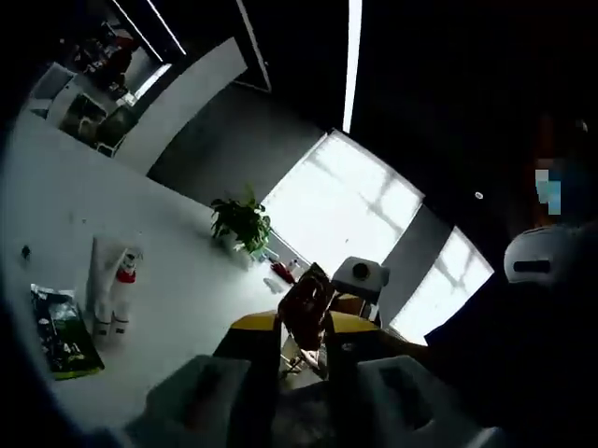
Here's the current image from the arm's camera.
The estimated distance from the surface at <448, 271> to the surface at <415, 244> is 0.72 m.
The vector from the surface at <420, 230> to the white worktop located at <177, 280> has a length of 2.72 m.
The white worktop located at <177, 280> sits 0.50 m from the camera.
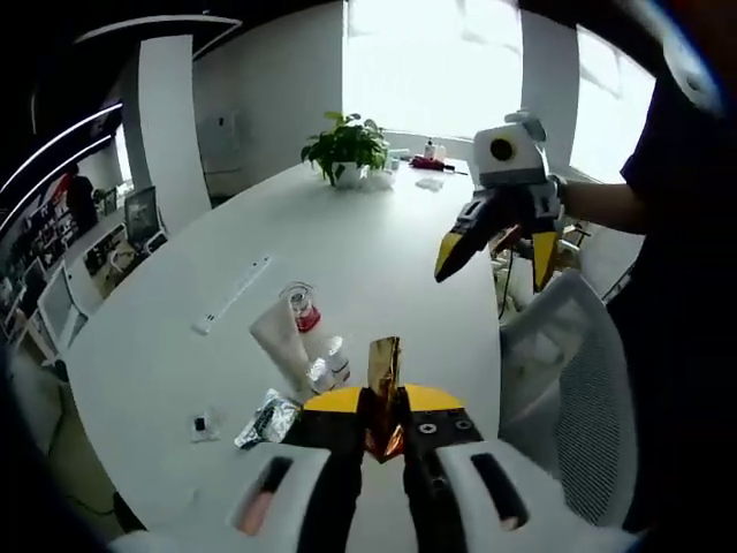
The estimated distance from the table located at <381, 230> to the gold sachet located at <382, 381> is 0.65 m.
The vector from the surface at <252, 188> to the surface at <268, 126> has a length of 1.80 m.
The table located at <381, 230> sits 0.73 m from the camera.
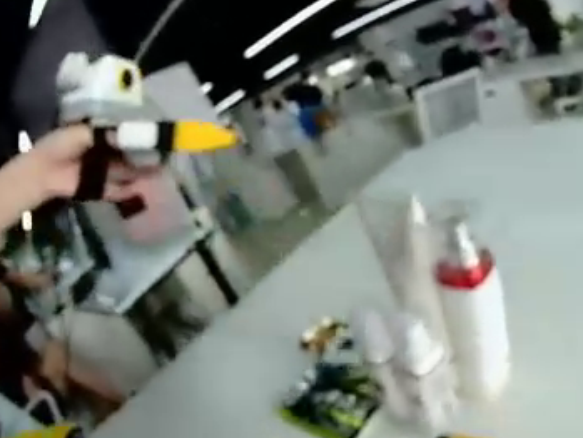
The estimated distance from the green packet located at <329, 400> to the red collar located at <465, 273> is 0.19 m.
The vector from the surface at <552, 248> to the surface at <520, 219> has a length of 0.10 m.
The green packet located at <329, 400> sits 0.32 m from the camera.
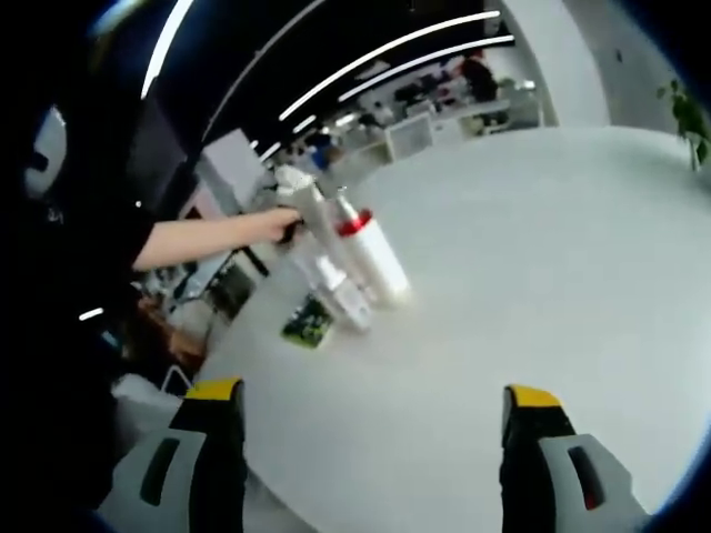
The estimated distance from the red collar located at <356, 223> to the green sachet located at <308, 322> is 0.20 m.
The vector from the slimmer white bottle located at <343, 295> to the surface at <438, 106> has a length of 4.59 m.
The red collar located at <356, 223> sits 0.25 m from the camera.
